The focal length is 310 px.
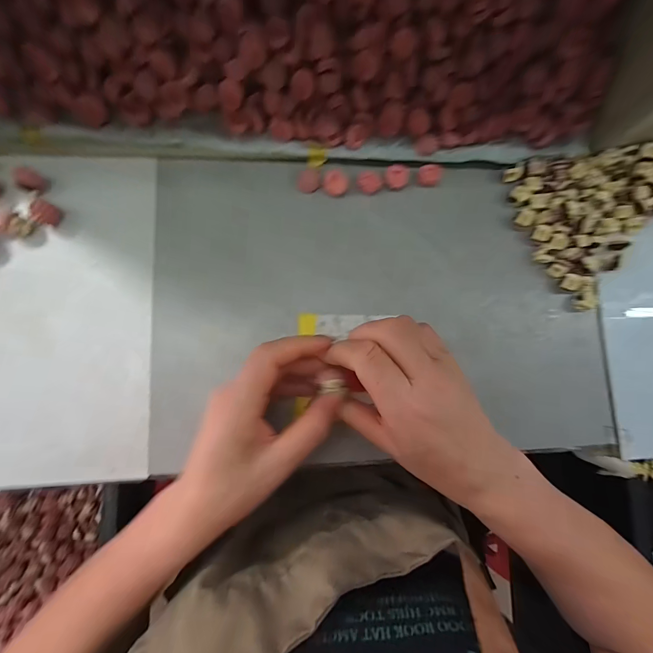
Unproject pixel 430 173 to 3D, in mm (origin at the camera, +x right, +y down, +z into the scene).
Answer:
(96, -141, 289)

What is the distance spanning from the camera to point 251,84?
0.829 feet

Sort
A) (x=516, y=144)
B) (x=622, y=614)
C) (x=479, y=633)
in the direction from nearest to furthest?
(x=479, y=633) < (x=622, y=614) < (x=516, y=144)

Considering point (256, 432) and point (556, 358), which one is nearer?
point (256, 432)

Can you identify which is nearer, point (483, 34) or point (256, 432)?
point (256, 432)

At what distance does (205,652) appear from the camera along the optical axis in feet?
0.514

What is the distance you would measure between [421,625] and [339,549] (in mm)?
61

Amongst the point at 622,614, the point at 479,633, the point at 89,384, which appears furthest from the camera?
the point at 89,384

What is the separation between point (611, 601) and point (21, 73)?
22.02 inches

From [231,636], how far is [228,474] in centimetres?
8.2

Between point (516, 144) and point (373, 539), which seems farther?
point (516, 144)

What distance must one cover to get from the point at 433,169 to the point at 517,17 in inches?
4.76

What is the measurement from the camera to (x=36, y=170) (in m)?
0.256

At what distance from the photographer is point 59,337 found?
9.93 inches

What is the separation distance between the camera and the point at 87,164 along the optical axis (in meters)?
0.263

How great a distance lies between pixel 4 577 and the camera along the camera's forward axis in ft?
1.485

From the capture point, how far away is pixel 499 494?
0.190 meters

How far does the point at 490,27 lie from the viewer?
259 mm

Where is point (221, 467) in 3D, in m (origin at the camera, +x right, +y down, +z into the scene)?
(-0.063, 0.085, 0.184)

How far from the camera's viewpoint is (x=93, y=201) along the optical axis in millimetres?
266

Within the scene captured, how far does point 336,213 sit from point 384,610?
0.974 ft

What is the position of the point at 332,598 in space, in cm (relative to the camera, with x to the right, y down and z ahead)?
(0.3, 15.7, 17.5)

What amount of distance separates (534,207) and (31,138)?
435mm
